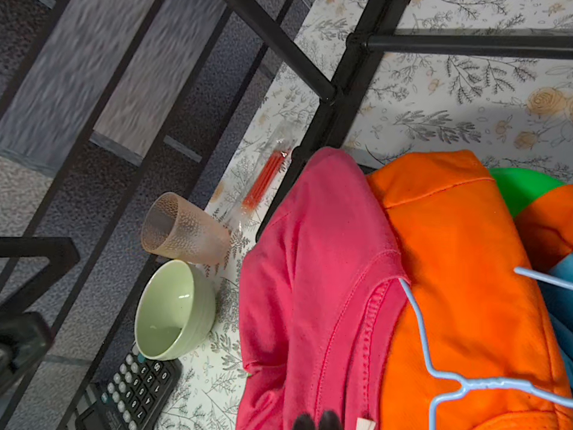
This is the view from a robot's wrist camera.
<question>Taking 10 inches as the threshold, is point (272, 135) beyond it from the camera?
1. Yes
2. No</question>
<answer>1.</answer>
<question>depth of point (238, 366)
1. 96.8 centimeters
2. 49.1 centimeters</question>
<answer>2.</answer>
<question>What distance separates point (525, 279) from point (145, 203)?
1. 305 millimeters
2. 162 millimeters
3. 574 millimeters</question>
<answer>3.</answer>
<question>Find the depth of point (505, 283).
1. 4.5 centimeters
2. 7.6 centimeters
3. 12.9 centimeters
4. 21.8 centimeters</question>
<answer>4.</answer>
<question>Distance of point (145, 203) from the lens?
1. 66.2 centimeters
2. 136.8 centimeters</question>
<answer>1.</answer>
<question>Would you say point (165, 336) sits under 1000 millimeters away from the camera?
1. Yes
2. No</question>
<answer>1.</answer>
